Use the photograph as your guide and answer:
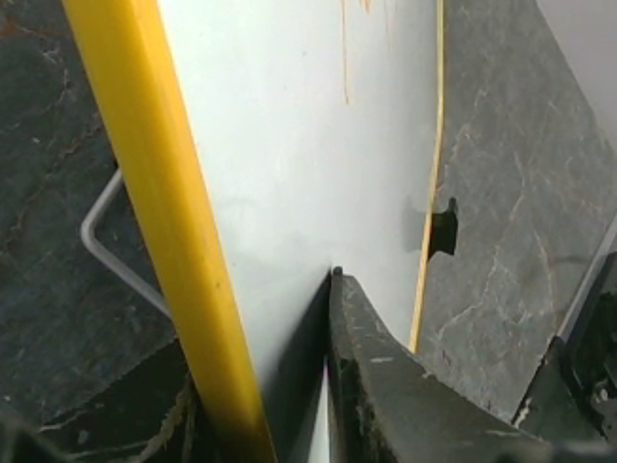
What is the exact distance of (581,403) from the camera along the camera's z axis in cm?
51.5

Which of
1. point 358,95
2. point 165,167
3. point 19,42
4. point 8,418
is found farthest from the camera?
point 19,42

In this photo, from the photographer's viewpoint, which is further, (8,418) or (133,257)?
(133,257)

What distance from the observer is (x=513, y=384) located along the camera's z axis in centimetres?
46.3

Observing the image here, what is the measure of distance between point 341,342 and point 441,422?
3.1cm

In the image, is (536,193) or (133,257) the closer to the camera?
(133,257)

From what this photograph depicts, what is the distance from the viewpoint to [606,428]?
0.523m

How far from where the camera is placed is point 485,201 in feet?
1.697

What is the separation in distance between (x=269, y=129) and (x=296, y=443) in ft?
0.169

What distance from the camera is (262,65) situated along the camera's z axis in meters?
0.095

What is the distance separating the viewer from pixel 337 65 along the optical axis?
143mm

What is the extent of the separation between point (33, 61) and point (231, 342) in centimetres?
22.0

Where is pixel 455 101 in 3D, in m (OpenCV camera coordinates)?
(0.106, -0.095, 0.537)

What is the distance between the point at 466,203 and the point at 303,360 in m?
0.388

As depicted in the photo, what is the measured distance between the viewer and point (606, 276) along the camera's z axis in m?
0.622

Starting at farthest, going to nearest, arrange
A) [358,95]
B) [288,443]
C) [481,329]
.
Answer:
1. [481,329]
2. [358,95]
3. [288,443]

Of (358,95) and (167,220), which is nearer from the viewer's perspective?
(167,220)

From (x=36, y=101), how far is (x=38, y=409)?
0.362ft

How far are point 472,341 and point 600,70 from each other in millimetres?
462

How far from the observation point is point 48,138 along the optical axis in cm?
26.6

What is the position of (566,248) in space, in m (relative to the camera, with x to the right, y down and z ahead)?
(0.207, 0.013, 0.601)

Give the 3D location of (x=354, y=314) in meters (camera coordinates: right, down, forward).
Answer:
(0.008, 0.015, 0.132)

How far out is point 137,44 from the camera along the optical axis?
2.39 inches
